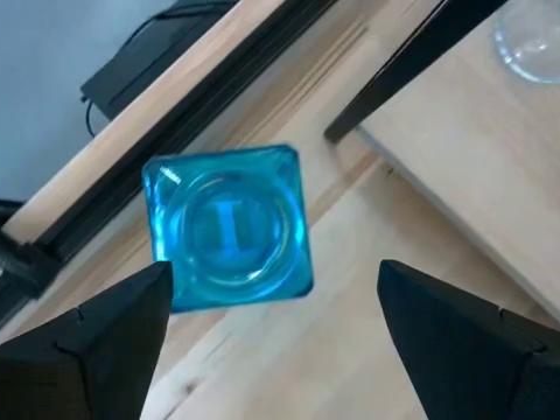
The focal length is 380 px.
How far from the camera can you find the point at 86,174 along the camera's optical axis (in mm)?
226

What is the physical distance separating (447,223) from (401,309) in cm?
19.7

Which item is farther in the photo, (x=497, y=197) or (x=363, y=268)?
(x=363, y=268)

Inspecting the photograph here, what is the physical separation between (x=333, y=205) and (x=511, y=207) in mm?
102

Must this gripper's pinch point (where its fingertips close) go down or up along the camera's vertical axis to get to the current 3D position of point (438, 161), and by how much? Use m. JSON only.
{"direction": "up", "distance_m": 0.047}

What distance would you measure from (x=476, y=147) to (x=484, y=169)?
0.53 inches

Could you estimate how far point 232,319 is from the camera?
0.246 metres

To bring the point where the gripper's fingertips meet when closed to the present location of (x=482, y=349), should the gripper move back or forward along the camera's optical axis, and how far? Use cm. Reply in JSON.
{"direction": "back", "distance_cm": 4.0}

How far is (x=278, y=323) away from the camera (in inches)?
9.88

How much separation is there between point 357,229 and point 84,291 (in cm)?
18.4

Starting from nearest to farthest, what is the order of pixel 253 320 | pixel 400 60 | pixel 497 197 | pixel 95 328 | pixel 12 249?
pixel 95 328, pixel 400 60, pixel 12 249, pixel 497 197, pixel 253 320

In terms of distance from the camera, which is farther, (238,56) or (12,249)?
(238,56)

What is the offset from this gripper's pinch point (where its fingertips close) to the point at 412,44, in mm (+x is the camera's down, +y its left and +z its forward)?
(-77, -45, 25)

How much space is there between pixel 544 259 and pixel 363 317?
110 mm

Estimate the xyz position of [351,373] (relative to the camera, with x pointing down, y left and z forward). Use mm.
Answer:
(110, -48, 258)

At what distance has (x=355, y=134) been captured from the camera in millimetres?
263

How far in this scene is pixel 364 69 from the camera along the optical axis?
26.5 centimetres

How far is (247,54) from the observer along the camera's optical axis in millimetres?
237

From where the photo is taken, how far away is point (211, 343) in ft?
0.800

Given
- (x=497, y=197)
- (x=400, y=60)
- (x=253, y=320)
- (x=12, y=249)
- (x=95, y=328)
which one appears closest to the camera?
(x=95, y=328)

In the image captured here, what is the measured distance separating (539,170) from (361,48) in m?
0.134

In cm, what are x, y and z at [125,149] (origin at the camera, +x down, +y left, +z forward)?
(-3.8, 9.7, 22.9)

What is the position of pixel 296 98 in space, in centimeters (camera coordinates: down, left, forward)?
(-7.5, -1.1, 25.7)

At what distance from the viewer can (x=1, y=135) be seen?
3.303 feet

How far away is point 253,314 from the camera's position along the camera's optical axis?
0.816 ft

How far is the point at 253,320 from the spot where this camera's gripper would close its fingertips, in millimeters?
149
